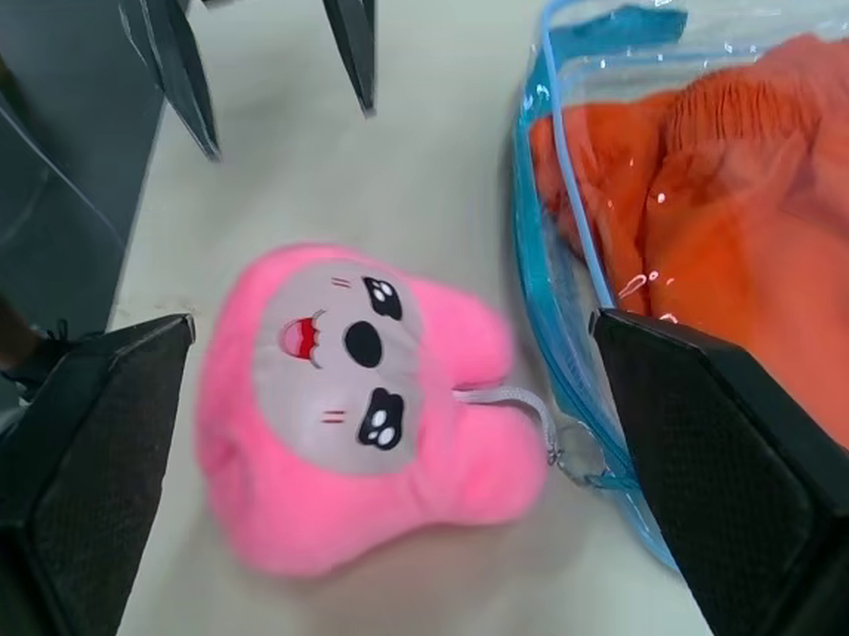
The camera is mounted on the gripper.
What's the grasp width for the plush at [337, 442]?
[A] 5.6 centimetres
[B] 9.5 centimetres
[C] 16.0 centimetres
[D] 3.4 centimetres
B
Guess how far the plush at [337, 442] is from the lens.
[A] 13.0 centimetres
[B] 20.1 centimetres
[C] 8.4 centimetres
A
